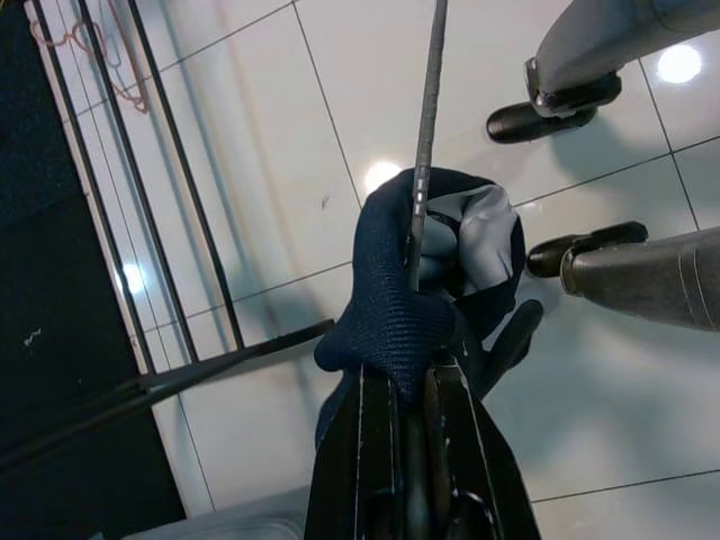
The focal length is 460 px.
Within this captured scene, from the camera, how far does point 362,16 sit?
88.6 cm

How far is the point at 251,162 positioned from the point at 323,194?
0.558 feet

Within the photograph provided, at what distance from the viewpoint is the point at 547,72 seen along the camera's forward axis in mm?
524

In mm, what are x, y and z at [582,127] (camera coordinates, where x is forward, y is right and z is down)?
(794, 375, -252)

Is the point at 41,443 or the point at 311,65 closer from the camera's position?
the point at 41,443

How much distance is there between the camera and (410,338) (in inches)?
3.53

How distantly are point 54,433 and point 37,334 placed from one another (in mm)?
762

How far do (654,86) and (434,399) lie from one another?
0.890 metres

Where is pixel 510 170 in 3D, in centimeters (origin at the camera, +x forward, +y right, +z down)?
(83.5, 26.2, -18.5)

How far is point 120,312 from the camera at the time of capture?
1022 millimetres

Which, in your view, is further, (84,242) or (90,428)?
(84,242)

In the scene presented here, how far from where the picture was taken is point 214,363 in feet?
2.435

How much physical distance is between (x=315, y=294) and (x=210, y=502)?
53.7 centimetres

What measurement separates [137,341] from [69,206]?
34.9cm

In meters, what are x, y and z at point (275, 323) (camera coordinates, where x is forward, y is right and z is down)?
(0.958, -0.194, 0.109)

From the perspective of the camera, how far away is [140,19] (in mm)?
981

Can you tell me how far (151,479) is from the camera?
103.2 cm

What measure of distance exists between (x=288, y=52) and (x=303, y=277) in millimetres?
460

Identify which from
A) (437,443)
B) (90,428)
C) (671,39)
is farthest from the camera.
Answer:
(90,428)

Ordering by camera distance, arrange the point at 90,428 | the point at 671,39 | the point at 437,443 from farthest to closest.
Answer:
the point at 90,428
the point at 671,39
the point at 437,443

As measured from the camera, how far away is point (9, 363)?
1109mm

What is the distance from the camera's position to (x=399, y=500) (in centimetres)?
6.8

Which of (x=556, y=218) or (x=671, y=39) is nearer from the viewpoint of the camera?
(x=671, y=39)
